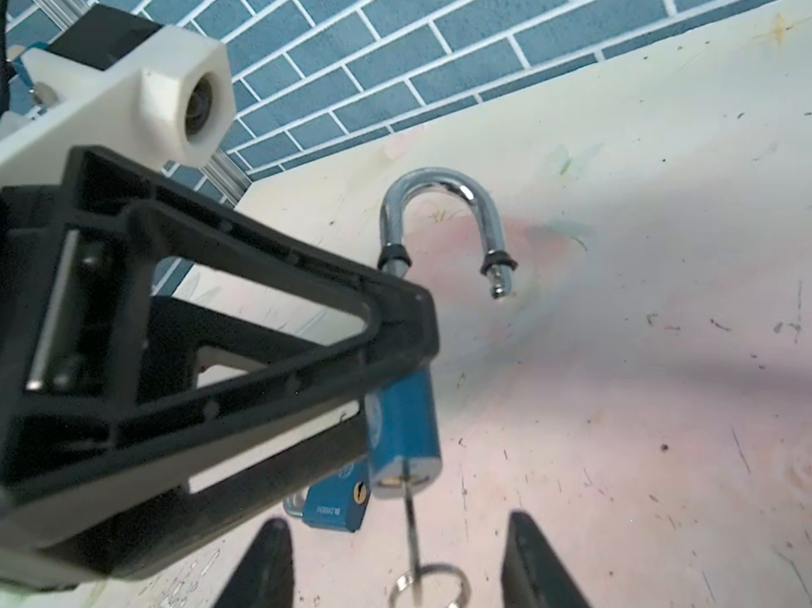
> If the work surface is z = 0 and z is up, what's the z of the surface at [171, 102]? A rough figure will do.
It's 9 inches up.
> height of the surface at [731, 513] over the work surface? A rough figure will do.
It's 0 inches up.
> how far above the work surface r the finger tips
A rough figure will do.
The tips are 6 inches up.
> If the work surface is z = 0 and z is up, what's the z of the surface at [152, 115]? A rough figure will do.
Its height is 9 inches.
